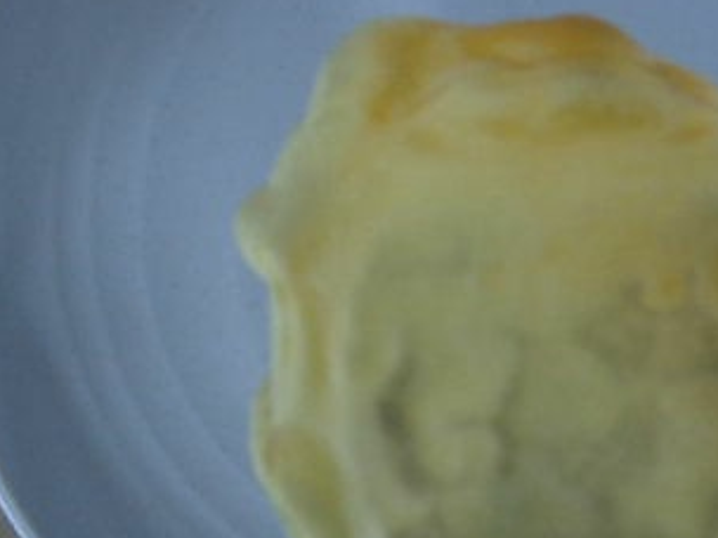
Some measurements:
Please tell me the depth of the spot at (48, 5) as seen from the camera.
17.0 centimetres
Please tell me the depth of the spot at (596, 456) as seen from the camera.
12.8 centimetres
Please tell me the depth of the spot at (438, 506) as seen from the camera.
12.8 centimetres
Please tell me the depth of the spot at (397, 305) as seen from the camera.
13.1 centimetres
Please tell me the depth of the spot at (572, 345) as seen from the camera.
12.8 centimetres
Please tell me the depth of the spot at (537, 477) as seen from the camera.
12.8 centimetres
